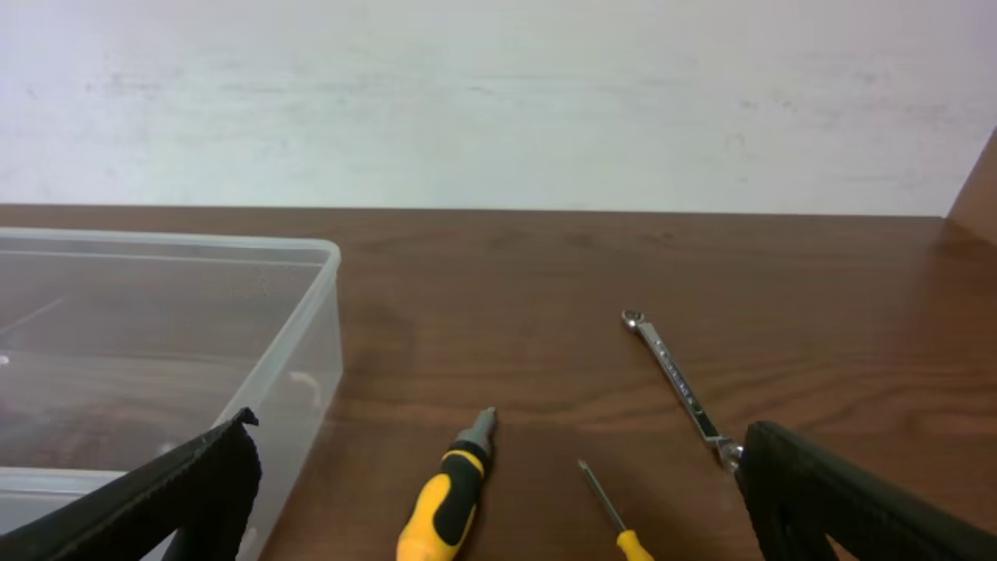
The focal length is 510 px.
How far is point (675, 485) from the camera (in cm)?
28.5
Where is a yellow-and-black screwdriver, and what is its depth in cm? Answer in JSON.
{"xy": [438, 527], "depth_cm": 23.1}
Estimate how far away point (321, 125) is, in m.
0.56
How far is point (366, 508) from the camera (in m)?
0.27
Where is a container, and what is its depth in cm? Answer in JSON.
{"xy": [172, 328], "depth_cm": 36.0}
